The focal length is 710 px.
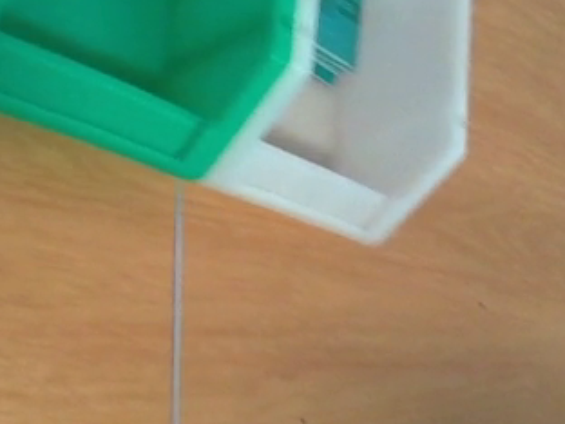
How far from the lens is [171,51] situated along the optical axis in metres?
0.334

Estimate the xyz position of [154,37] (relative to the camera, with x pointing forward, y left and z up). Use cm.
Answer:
(33.6, 6.1, 8.2)

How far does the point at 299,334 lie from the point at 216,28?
0.165 metres

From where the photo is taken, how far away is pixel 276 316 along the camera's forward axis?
37.2cm

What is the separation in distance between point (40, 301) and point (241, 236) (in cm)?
11.6

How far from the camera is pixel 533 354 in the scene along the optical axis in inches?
21.49

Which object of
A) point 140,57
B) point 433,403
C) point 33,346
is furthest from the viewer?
point 433,403

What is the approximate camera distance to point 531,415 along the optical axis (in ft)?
1.748

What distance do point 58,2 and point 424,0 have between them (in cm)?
19.6

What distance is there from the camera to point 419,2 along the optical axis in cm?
40.1

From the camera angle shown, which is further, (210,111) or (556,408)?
(556,408)

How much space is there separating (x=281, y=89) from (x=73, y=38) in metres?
0.095

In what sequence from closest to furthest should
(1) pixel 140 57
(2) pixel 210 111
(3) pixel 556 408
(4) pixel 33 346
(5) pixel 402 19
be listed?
(4) pixel 33 346
(2) pixel 210 111
(1) pixel 140 57
(5) pixel 402 19
(3) pixel 556 408

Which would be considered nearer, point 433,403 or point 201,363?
point 201,363

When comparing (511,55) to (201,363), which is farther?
(511,55)

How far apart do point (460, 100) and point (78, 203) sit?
0.636 ft

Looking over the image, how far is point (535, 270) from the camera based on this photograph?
56.4 centimetres

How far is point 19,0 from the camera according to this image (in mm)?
288

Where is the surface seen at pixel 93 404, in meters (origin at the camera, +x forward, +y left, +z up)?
(0.289, 0.080, -0.082)

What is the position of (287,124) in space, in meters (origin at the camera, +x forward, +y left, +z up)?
(0.395, -0.001, 0.047)

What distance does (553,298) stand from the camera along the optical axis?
1.889 ft

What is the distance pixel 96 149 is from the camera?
310 millimetres

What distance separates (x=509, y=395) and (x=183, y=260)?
294mm
